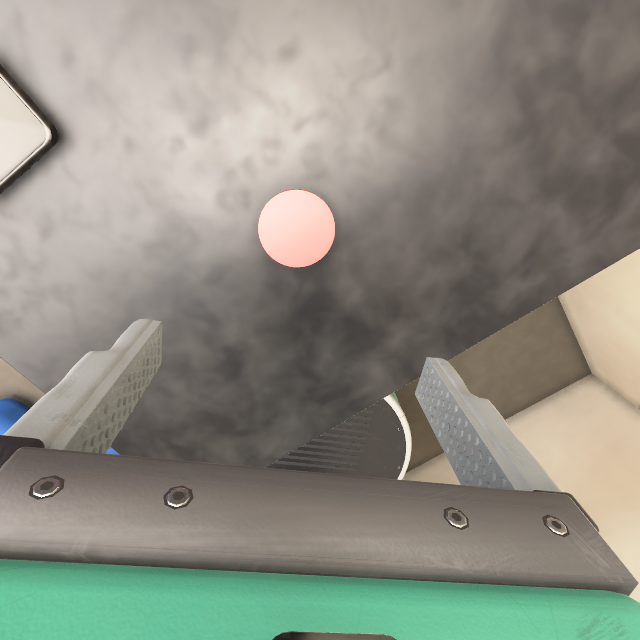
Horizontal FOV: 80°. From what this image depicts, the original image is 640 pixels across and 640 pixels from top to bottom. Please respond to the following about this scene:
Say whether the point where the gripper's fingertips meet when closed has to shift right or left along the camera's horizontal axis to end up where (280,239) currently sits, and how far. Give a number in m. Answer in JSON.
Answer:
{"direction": "left", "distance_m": 0.022}

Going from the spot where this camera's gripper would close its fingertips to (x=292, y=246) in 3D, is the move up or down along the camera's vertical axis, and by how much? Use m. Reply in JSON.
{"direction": "up", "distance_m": 0.077}

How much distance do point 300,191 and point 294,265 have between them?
0.059m

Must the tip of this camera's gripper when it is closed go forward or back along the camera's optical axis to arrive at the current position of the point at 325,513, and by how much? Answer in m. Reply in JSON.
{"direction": "back", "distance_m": 0.096}

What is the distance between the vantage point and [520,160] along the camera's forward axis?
1.000ft

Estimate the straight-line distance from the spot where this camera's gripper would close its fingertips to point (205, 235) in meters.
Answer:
0.193

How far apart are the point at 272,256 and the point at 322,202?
0.059 meters

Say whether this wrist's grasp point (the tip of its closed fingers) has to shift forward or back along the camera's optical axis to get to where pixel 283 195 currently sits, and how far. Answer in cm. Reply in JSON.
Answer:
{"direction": "forward", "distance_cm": 13.4}

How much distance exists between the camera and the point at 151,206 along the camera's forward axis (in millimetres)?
302

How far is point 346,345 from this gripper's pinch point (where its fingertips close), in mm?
202

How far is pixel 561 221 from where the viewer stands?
0.327 meters

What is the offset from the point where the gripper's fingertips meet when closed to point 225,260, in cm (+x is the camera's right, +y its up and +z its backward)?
(-7.0, 6.7, -16.0)

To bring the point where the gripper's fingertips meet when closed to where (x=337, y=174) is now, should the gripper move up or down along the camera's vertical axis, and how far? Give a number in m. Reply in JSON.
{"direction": "up", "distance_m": 0.131}

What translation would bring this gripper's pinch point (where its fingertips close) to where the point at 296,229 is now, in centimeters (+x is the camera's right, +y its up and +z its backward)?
(-0.9, 9.0, -14.5)

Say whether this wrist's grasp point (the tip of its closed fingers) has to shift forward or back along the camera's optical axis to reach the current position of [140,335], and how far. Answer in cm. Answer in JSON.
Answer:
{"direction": "back", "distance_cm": 2.5}

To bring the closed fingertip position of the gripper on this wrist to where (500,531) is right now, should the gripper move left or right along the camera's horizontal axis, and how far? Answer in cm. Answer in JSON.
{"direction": "right", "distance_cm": 4.3}

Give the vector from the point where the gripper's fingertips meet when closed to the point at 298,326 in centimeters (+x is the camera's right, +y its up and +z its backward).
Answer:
(-1.0, 1.1, -18.8)

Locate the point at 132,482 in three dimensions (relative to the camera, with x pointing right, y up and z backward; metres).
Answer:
(-0.032, -0.028, -0.066)

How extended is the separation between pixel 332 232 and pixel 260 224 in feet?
0.191

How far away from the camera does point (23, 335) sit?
34.0 cm
